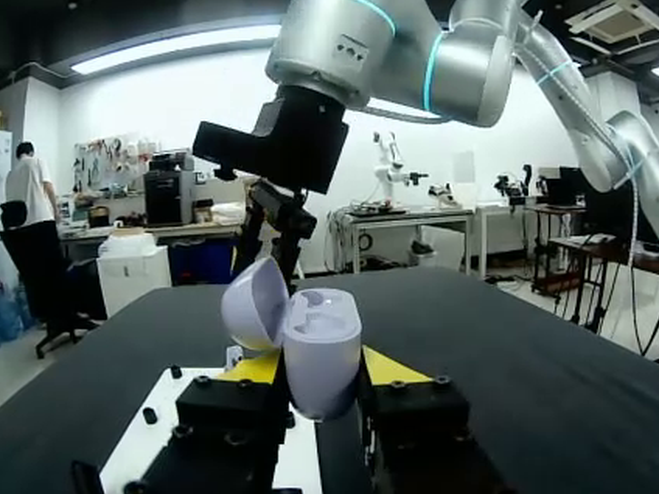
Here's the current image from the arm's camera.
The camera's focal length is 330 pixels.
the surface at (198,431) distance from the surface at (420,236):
324.6 cm
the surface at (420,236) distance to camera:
317.6 cm
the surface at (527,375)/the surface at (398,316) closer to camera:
the surface at (527,375)
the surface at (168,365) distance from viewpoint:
34.0 cm
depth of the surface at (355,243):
235.7 cm
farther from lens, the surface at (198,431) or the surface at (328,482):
the surface at (328,482)
